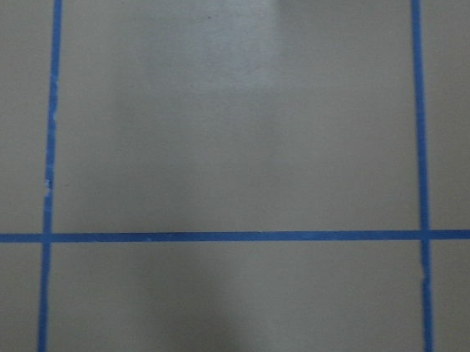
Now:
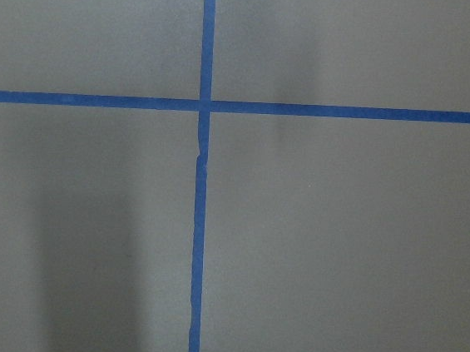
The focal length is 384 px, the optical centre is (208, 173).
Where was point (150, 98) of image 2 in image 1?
[363, 231]
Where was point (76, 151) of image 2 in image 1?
[302, 278]
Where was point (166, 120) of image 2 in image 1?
[378, 249]
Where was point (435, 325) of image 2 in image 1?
out of view
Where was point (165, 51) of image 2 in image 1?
[372, 191]
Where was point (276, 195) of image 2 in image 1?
out of view
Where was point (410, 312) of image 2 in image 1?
out of view
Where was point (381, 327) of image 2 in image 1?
out of view
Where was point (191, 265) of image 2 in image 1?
out of view
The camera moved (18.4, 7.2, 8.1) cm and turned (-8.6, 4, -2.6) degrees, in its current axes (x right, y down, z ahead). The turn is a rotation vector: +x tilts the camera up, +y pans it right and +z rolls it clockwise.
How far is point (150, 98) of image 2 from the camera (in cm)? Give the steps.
Same point in image 1: (363, 231)
Lens distortion: small
Corrected for the turn = (363, 231) rotated by (8.6, -4, 2.6) degrees = (330, 178)
Parallax in x = 330 - 150 = 180 px
Pixels from centre = 330 - 208 = 122 px
Depth = (focal length × move right - pixels from centre × move ahead) / parallax = (384 × 18.4 - 122 × 8.1) / 180 = (7065.6 - 988.2) / 180 = 6077.4 / 180 = 33.8 cm
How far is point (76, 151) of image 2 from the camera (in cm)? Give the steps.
Same point in image 1: (302, 278)
Lens distortion: small
Corrected for the turn = (302, 278) rotated by (8.6, -4, 2.6) degrees = (268, 220)
Parallax in x = 268 - 76 = 192 px
Pixels from centre = 268 - 208 = 60 px
Depth = (focal length × move right - pixels from centre × move ahead) / parallax = (384 × 18.4 - 60 × 8.1) / 192 = (7065.6 - 486) / 192 = 6579.6 / 192 = 34.3 cm
